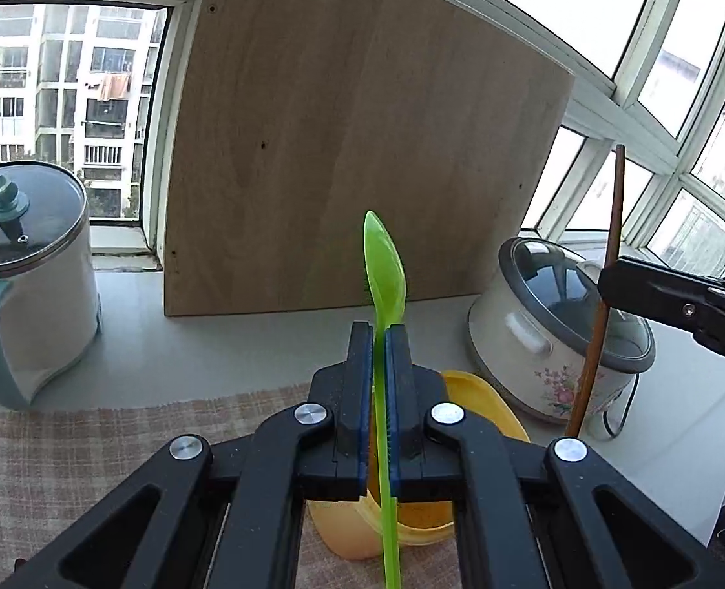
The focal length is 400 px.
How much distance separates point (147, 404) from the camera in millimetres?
333

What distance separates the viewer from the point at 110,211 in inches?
17.51

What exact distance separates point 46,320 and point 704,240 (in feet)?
6.105

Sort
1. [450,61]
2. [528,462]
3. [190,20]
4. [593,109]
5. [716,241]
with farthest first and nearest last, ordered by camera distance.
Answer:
[716,241], [593,109], [450,61], [190,20], [528,462]

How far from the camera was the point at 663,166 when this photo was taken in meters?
1.081

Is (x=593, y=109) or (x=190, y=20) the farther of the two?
(x=593, y=109)

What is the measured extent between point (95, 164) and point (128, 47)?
0.501 feet

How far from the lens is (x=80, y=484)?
0.244 metres

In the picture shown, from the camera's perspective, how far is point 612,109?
2.201ft

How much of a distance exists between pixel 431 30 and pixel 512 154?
24.0cm

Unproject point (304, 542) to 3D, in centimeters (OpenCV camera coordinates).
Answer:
(-5.1, 21.5, 29.1)

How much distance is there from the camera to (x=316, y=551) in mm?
288

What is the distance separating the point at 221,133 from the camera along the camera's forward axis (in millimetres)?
332

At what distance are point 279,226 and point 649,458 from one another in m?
0.660

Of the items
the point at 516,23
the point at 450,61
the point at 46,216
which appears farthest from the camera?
the point at 516,23

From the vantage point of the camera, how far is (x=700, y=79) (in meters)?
0.870

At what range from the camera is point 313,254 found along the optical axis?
0.467 meters

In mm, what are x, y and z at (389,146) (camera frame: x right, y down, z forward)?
(30, -166, 426)

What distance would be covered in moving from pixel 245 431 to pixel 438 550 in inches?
8.46

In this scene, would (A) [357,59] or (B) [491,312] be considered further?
(B) [491,312]

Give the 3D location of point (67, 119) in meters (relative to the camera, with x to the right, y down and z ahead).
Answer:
(-0.350, -0.187, 0.337)

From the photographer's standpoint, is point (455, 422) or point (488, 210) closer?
point (455, 422)

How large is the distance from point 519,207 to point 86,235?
23.80 inches
